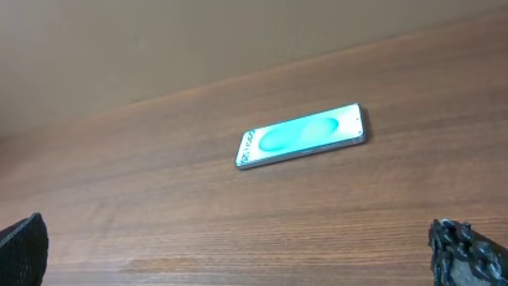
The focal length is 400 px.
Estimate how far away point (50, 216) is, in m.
0.53
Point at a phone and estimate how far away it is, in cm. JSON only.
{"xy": [326, 130], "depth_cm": 43.5}
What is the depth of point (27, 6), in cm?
73.3
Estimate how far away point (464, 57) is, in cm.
46.3
